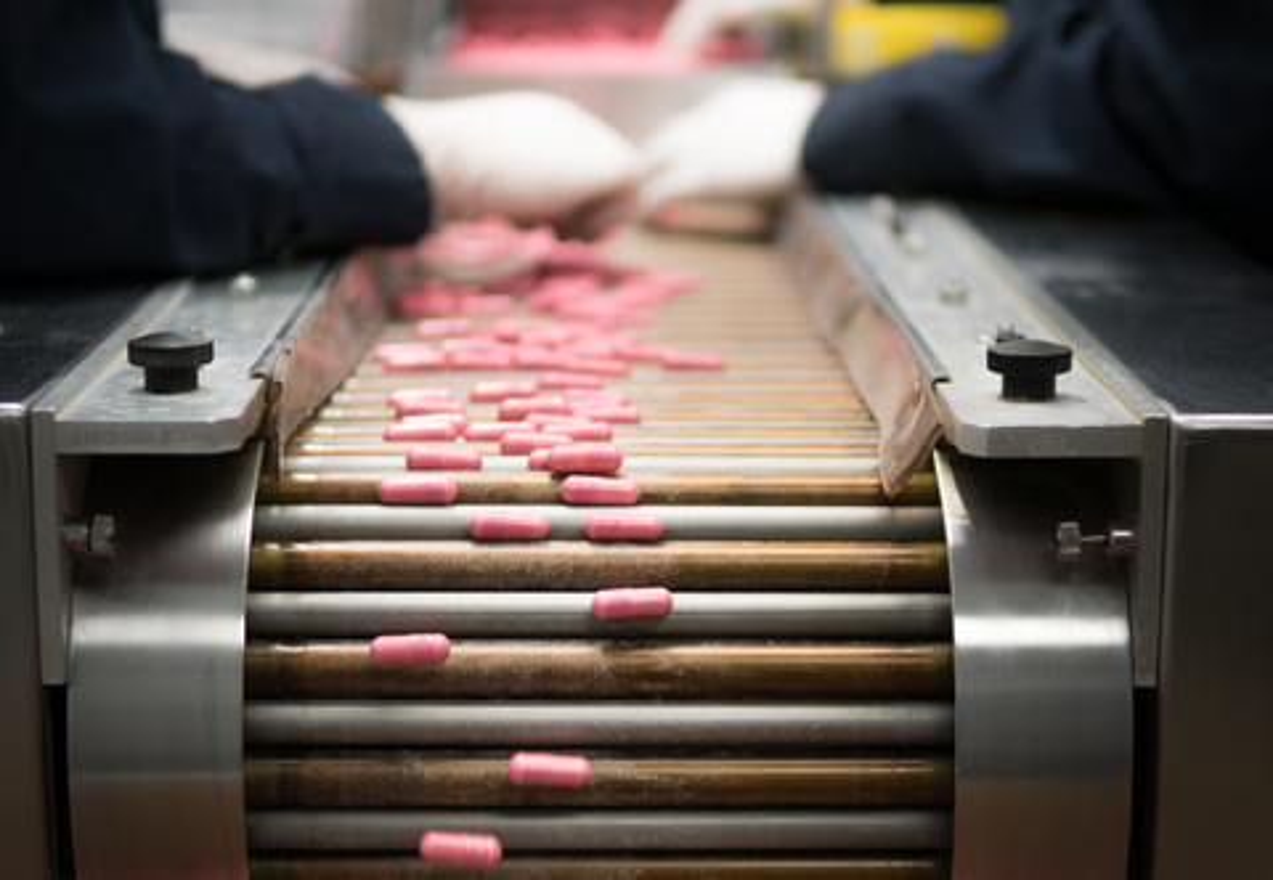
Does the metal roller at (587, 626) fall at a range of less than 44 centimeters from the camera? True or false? false
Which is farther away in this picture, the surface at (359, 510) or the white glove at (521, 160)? white glove at (521, 160)
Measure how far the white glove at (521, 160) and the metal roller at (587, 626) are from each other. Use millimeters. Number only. 348
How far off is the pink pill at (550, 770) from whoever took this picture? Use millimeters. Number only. 585
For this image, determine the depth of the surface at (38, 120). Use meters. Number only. 0.70
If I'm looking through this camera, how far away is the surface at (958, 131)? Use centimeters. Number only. 91
